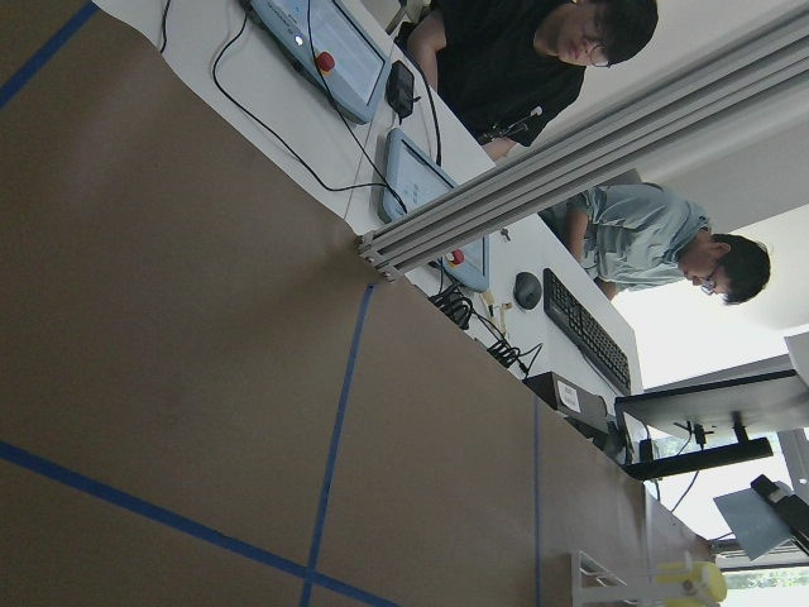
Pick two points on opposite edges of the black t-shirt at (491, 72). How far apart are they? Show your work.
Physical size ≈ 41.7 cm
Opposite edges: (439, 72), (583, 72)
Size in the image = 583 − 439 = 144 px
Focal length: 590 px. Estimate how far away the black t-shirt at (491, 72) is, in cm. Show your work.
Distance = focal length × physical size ÷ size in the image = 590 × 41.7 ÷ 144 = 170.9 cm
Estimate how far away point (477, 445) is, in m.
0.80
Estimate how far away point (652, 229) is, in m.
1.91
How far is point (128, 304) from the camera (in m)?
0.48
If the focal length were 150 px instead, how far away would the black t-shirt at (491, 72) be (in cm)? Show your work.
Distance = focal length × physical size ÷ size in the image = 150 × 41.7 ÷ 144 = 43.4 cm
